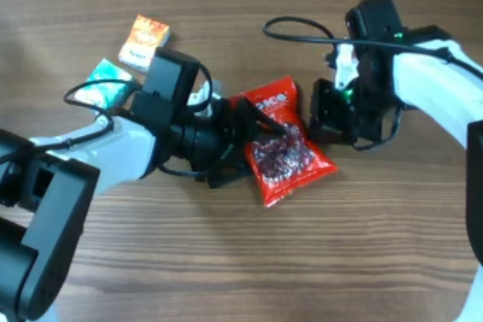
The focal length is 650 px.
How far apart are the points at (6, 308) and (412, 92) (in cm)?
42.7
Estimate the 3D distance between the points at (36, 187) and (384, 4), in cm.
46.2
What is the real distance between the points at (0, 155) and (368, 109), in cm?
45.9
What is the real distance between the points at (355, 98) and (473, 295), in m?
0.280
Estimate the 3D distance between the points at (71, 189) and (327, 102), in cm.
43.6
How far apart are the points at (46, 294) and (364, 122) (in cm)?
47.3
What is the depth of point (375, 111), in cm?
80.4
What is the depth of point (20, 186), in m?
0.530
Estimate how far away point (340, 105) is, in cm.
82.4
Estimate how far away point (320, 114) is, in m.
0.823
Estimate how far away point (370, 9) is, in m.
0.763
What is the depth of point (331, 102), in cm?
83.9
